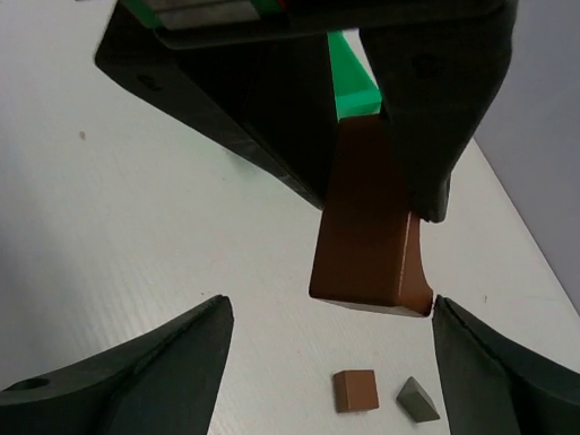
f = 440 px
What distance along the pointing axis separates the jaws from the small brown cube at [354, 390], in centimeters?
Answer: 5.2
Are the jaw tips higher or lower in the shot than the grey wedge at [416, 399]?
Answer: higher
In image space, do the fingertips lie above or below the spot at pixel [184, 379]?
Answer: above
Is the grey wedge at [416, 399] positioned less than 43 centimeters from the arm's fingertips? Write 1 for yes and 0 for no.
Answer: 1
